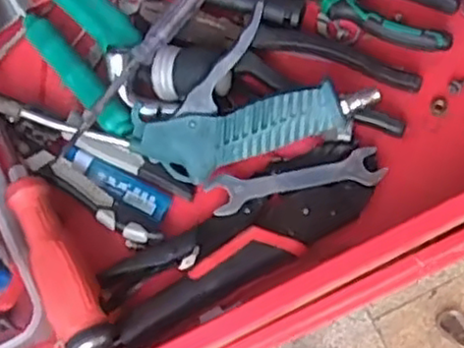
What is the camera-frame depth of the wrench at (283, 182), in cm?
47.0
